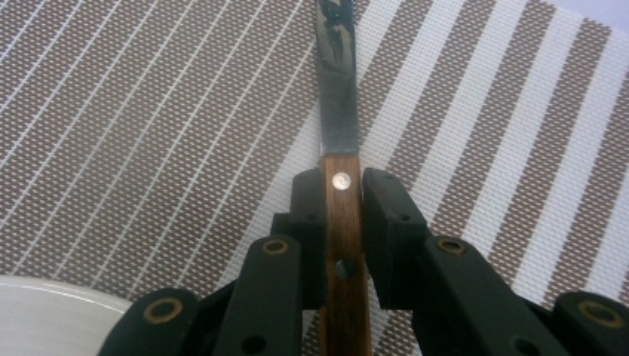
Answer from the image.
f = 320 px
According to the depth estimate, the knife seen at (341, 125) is 97 millimetres from the camera.
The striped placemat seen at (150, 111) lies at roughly 121 millimetres from the camera.
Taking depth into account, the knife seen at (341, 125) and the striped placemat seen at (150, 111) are 75 millimetres apart.
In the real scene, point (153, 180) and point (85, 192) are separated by 25 millimetres, point to point.
